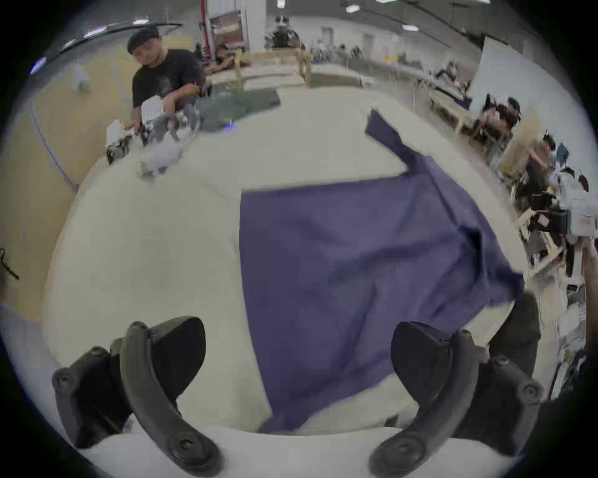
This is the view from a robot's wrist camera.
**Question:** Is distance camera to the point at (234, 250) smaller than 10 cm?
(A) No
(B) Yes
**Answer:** A

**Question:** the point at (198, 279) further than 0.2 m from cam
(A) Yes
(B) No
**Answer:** A

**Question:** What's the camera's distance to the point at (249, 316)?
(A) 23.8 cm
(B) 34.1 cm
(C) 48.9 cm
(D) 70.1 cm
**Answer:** A

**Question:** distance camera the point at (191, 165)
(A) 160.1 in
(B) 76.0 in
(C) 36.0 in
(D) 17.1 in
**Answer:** D

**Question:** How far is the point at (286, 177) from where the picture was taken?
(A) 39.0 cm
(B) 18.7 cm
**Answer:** A

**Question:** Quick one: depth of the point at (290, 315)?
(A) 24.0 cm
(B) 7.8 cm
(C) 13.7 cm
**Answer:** A

